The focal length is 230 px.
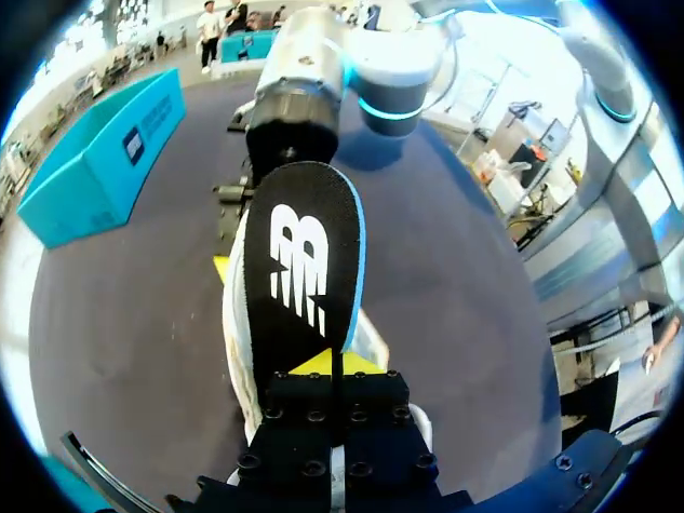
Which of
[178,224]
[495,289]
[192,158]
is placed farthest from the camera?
[192,158]

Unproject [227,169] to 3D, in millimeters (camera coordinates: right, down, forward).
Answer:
(-176, -136, 303)

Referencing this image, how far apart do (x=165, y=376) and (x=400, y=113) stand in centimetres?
42.1

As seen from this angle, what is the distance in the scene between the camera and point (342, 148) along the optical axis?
371mm

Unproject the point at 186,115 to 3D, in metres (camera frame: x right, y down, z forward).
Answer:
(-0.380, -0.353, 0.384)

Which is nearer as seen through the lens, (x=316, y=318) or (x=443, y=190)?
(x=316, y=318)

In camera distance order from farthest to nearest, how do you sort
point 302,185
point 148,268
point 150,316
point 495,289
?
point 495,289 > point 148,268 > point 150,316 > point 302,185

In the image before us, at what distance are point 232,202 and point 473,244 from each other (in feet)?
1.095

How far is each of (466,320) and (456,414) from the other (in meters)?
0.118

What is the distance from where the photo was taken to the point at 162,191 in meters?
0.263

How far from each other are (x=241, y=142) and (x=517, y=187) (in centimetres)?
230.8

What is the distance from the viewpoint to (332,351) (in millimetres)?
103

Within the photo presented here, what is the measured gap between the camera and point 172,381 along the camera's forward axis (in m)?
0.155

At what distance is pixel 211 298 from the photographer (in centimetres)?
20.8

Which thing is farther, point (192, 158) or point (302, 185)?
point (192, 158)

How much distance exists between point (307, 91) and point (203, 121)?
0.395 meters

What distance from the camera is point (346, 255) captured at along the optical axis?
0.100 meters

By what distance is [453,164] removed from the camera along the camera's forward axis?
430 mm

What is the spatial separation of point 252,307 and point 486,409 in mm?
290

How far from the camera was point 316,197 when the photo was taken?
10.3 centimetres

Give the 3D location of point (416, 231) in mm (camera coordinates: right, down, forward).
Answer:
(103, -35, 304)

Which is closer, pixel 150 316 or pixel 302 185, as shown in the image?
pixel 302 185

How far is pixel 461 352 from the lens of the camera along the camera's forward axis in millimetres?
227
